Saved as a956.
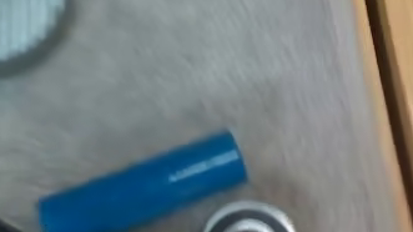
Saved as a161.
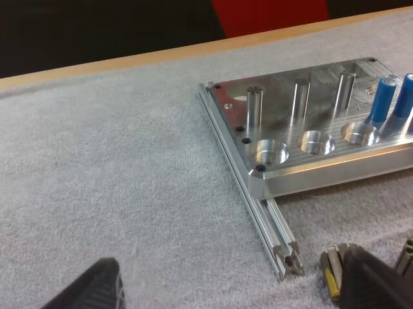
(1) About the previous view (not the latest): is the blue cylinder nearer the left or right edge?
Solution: left
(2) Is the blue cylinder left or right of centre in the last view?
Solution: right
